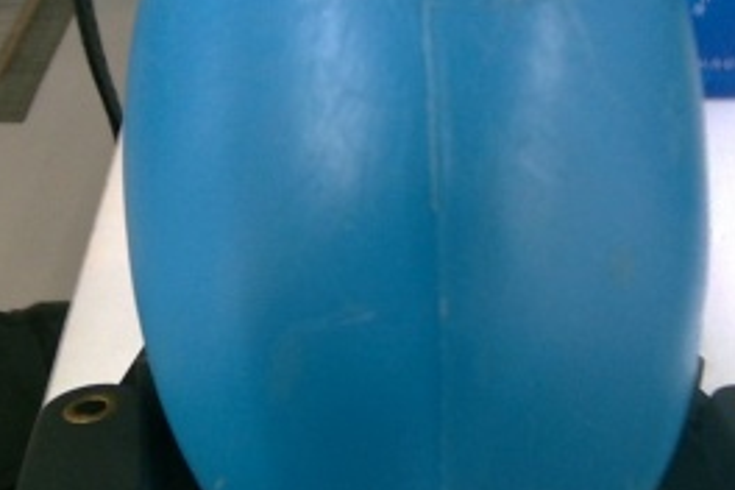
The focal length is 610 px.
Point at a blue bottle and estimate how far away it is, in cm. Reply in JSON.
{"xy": [413, 254], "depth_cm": 5.4}
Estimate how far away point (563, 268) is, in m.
0.06
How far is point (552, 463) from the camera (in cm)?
6.1
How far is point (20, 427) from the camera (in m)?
0.39
